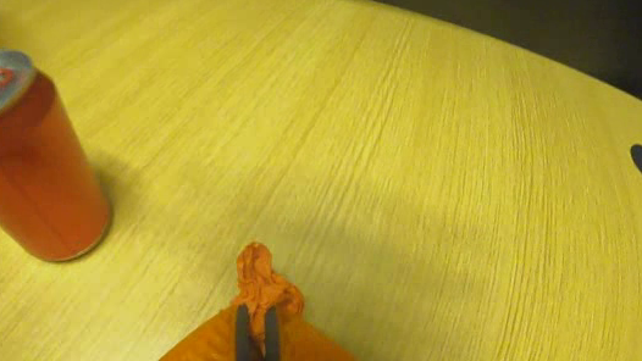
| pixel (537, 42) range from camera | 36.5 cm |
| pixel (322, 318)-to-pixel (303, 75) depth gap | 11.4 cm |
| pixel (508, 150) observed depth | 26.8 cm |
